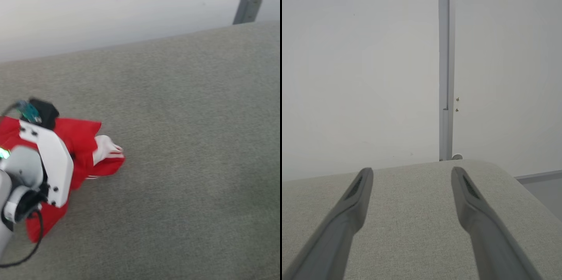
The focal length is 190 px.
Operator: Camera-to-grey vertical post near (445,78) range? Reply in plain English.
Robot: 63.5 cm, roughly.
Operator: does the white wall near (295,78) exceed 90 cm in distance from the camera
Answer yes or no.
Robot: no
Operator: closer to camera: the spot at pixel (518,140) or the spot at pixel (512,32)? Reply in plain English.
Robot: The spot at pixel (512,32) sits closer.
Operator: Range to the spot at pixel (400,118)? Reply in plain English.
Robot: Somewhere near 63.1 cm.
